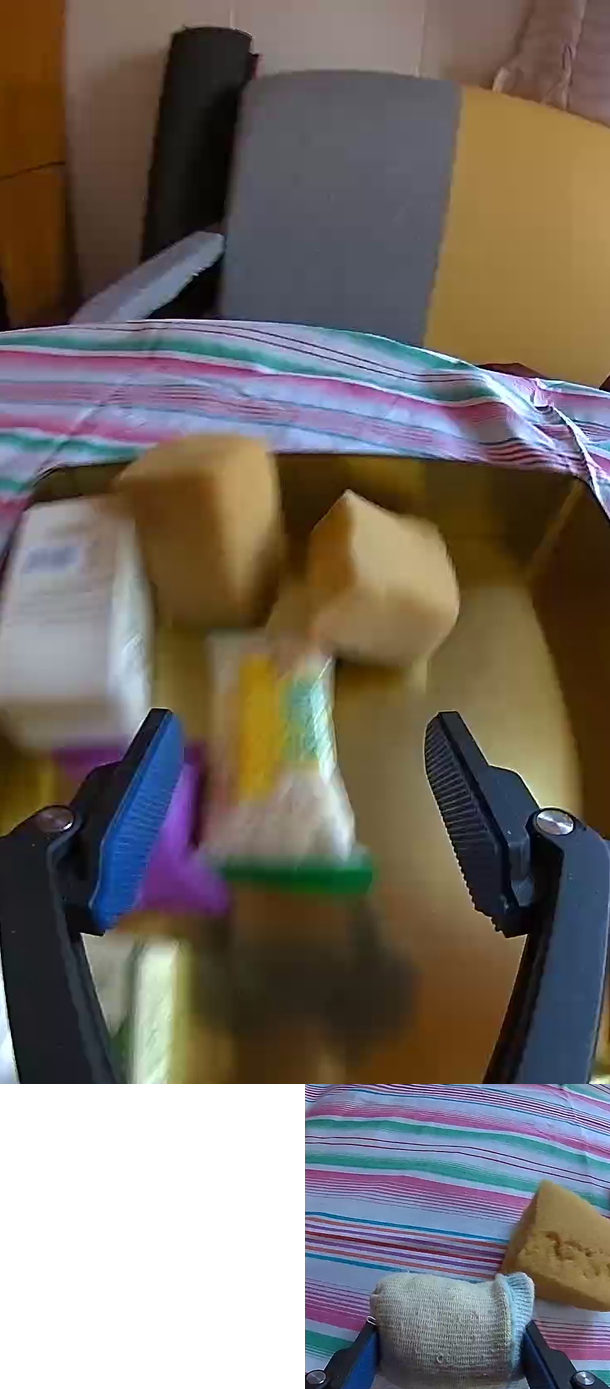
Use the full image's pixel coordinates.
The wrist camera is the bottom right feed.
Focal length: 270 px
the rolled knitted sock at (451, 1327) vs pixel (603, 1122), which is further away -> pixel (603, 1122)
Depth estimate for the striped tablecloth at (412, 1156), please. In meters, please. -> roughly 0.200 meters
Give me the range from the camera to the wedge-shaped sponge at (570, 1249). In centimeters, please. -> roughly 13.8 centimeters
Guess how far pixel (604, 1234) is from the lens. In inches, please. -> roughly 5.8 inches
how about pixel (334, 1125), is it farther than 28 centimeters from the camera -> no
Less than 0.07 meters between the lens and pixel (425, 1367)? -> no
